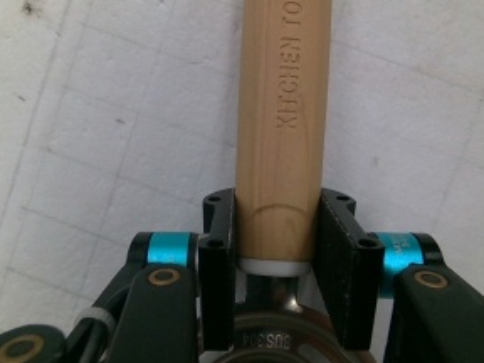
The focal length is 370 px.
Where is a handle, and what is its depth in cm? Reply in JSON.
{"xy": [284, 108], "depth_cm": 8.0}
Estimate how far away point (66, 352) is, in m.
0.055
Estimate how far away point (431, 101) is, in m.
0.106
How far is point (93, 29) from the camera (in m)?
0.108
